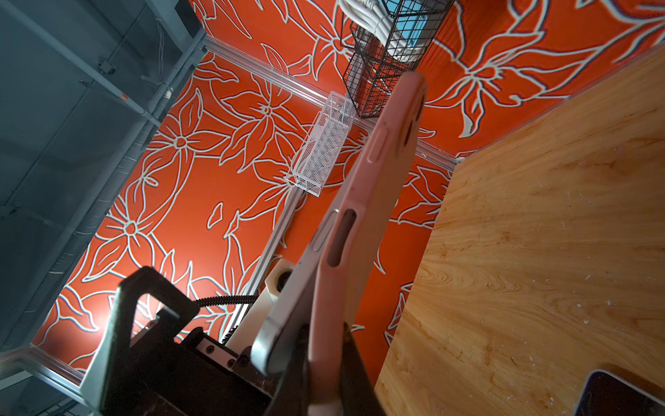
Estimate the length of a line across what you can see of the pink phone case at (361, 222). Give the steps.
True span ≈ 13.1 cm
Edge pixels: (309, 386), (410, 72)
Apparent span = √((410 - 309)² + (386 - 72)²) = 330 px
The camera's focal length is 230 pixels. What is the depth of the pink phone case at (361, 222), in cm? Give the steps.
Distance = focal length × true span / apparent span = 230 × 13.1 / 330 = 9.1 cm
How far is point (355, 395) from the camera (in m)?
0.060
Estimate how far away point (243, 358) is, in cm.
16.6
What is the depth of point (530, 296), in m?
0.320
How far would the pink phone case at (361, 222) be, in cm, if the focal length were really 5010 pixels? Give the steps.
Distance = focal length × true span / apparent span = 5010 × 13.1 / 330 = 198.9 cm
